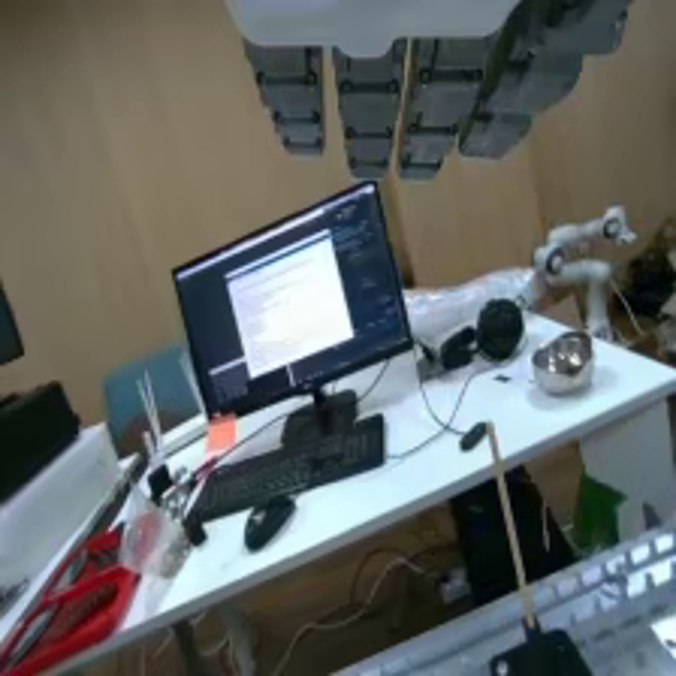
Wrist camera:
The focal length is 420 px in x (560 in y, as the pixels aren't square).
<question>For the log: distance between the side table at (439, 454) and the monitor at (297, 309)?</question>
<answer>Best guess: 0.45 m.</answer>
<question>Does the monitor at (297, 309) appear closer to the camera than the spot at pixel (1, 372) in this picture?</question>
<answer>Yes.</answer>
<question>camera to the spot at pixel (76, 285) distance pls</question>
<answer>It's about 2.69 m away.</answer>
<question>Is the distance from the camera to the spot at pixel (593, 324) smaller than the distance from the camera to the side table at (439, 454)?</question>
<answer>No.</answer>
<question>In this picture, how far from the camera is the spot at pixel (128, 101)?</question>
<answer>Maybe 2.52 m.</answer>
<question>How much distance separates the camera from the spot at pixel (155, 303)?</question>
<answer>The depth is 2.73 m.</answer>
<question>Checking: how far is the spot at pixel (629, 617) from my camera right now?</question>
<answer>Close to 0.36 m.</answer>
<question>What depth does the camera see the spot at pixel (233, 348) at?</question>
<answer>The spot at pixel (233, 348) sits about 1.05 m away.</answer>
